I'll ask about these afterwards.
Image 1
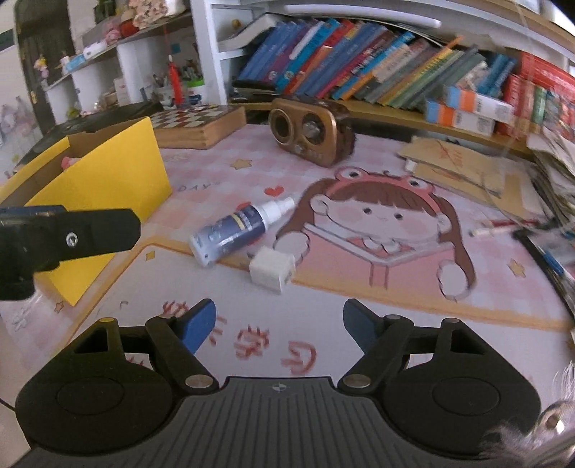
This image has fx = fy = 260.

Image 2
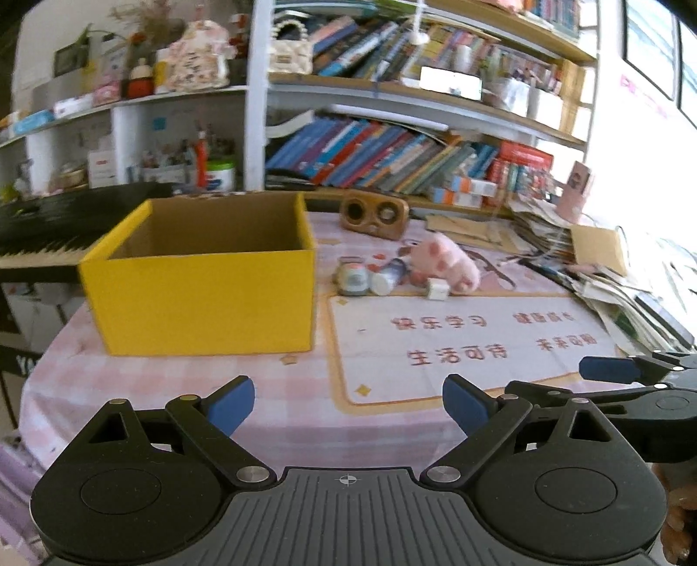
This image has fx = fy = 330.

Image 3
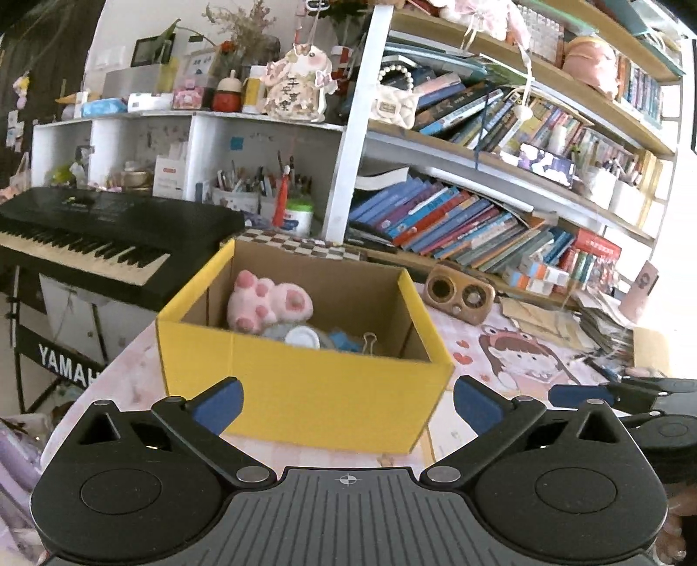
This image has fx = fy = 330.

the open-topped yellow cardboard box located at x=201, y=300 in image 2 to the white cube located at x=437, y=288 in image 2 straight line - 0.32 metres
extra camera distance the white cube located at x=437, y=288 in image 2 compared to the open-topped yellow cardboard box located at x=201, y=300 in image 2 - 0.17 metres
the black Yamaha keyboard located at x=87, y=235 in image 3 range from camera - 0.54 metres
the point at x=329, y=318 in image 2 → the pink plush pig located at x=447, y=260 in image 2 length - 0.19 metres
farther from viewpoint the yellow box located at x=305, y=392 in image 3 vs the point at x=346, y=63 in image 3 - the point at x=346, y=63 in image 3
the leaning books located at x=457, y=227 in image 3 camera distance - 0.78 metres
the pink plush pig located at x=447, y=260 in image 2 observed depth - 0.46 metres
